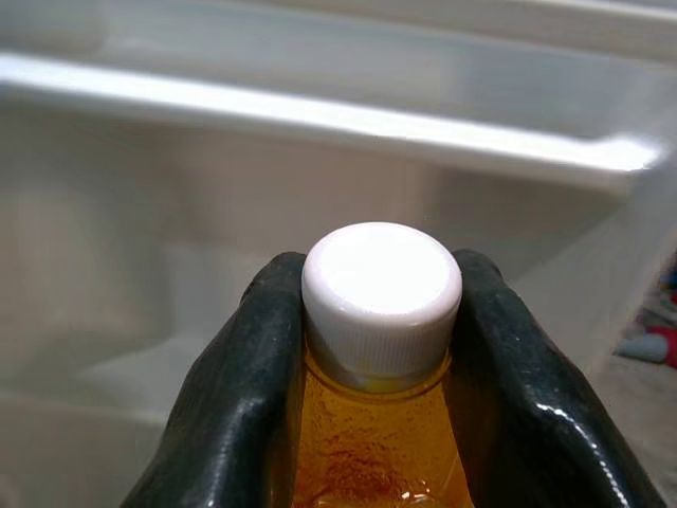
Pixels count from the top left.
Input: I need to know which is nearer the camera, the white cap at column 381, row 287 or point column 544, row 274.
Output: white cap at column 381, row 287
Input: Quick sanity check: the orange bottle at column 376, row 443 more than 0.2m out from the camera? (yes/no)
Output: no
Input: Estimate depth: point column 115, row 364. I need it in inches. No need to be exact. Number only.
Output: 12
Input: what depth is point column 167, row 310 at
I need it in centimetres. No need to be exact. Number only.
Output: 31
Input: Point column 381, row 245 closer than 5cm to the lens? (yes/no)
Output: no
